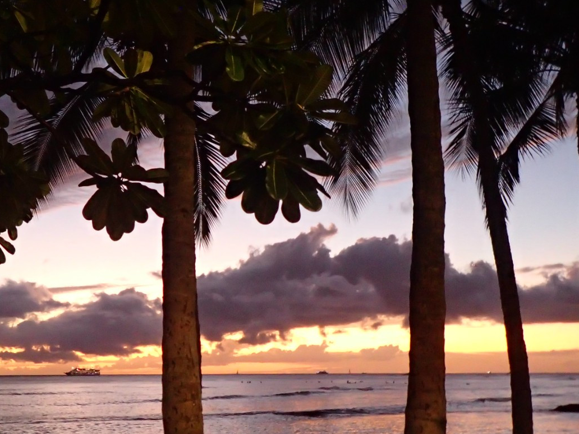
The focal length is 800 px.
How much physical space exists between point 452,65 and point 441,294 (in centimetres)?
885

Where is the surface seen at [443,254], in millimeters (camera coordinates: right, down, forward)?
(2337, 584, 12730)

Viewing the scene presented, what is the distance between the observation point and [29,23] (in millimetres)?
6390

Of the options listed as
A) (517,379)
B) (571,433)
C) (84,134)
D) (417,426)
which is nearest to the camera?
(417,426)

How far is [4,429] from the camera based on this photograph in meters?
73.8

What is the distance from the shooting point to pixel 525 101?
20.7m

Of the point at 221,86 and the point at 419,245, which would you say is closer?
the point at 221,86

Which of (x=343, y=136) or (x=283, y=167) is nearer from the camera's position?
(x=283, y=167)

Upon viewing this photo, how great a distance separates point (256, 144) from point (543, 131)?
18.6m

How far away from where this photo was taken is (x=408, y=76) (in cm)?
1367

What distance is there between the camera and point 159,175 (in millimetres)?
5984

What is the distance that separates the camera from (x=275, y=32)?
543 cm

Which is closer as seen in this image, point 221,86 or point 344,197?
point 221,86

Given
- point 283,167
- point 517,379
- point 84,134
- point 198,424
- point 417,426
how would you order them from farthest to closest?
1. point 517,379
2. point 84,134
3. point 417,426
4. point 198,424
5. point 283,167

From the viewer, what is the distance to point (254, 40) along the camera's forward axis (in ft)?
17.8

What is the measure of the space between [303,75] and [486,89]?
1577 centimetres

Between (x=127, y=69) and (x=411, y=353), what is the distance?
7.74 m

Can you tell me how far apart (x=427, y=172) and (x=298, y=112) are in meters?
7.38

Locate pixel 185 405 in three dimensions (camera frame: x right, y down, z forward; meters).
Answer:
(-1.30, 2.38, 9.91)

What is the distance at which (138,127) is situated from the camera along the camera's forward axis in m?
6.75

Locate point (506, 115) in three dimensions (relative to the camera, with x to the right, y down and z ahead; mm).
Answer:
(5310, -2507, 20822)

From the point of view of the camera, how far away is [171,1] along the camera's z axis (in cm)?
488

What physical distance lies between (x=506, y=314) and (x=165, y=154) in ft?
34.1
